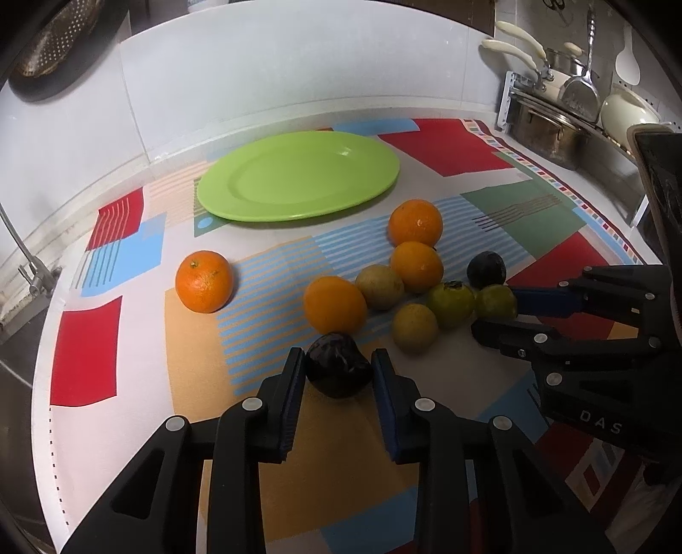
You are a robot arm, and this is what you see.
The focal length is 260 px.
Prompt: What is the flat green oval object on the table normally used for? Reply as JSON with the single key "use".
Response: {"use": "serving or holding food"}

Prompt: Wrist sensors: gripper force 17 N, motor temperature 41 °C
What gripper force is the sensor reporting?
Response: 17 N

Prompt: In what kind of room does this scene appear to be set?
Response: The scene appears to be set in a kitchen.

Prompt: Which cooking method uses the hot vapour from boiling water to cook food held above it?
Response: Steaming

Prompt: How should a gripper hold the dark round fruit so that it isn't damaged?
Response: Gently, with light pressure

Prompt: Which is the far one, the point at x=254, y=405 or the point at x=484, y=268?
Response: The point at x=484, y=268.

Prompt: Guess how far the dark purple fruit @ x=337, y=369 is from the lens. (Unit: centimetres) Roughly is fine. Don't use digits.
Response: Ten centimetres.

